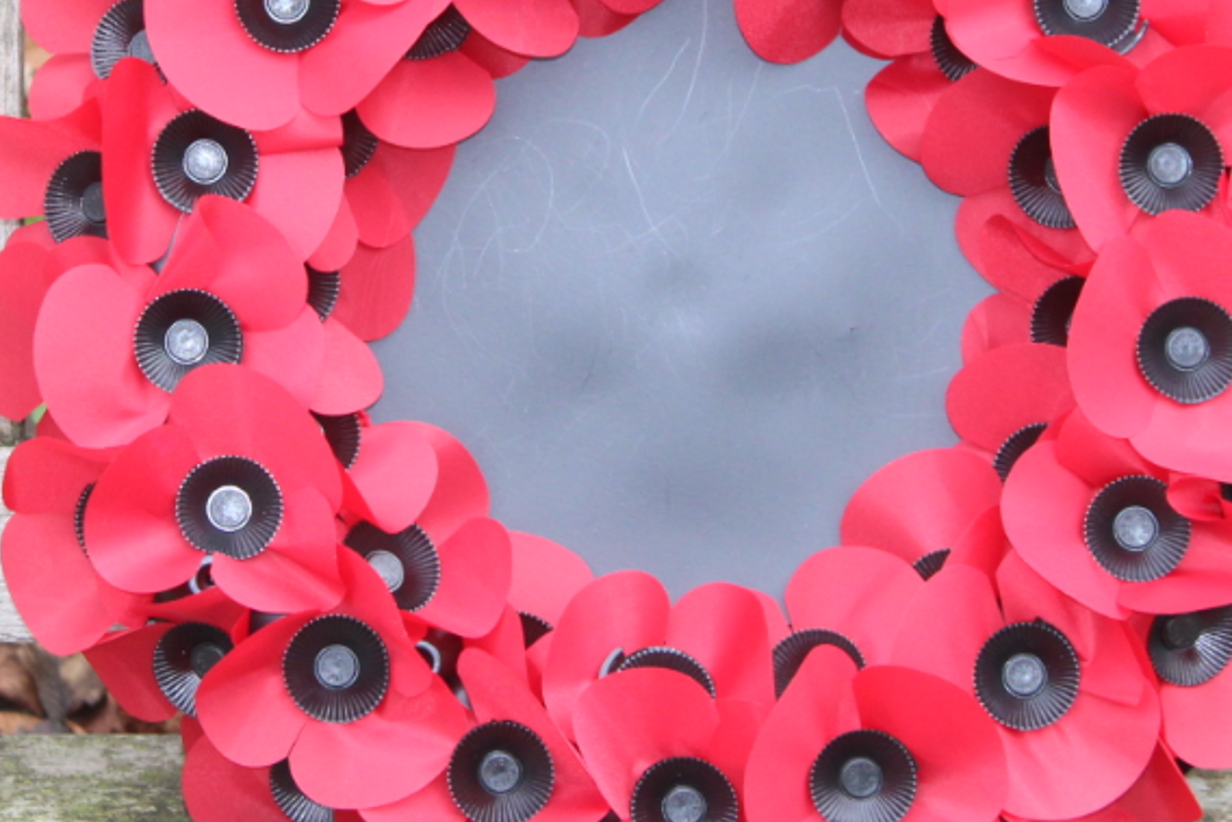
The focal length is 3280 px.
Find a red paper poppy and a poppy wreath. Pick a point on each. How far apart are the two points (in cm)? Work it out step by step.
Red paper poppy: pixel (176, 328), depth ≈ 96.3 cm
Poppy wreath: pixel (356, 113), depth ≈ 99.4 cm
Difference across the image ≈ 7.9 cm
Depth difference = 99.4 − 96.3 = 3.1 cm
Straight-line distance = √(difference across the image² + depth difference²) = √(7.9² + 3.1²) = 8.5 cm
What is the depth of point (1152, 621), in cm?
97.1
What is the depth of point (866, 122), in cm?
100.2
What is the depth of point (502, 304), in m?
1.00
